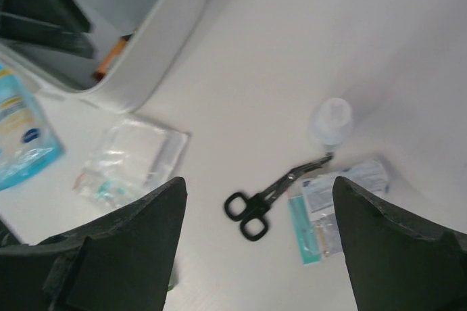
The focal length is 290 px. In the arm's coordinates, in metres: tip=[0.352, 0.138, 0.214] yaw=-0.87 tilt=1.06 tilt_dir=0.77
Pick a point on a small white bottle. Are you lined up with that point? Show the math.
Small white bottle: pixel (332, 117)
Where the gripper would land if it went straight down: (279, 190)
Gap right in the picture ≈ 0.054 m
Gap up in the picture ≈ 0.063 m
Picture right, in the arm's axes = (cos(yaw), sin(yaw)) = (cos(-0.87), sin(-0.87)) = (0.645, -0.764)
Picture up, in the arm's axes = (-sin(yaw), cos(yaw)) = (0.764, 0.645)
Move = gap right × picture right + gap up × picture up = 0.054 × (0.645, -0.764) + 0.063 × (0.764, 0.645) = (0.083, -0.001) m
New position = tip + move = (0.352, 0.138) + (0.083, -0.001) = (0.435, 0.137) m
Distance to move = √(0.083² + (-0.001)²) = 0.083 m
Lined up (within 0.02 m)? 0.083 ≥ 0.02, so no
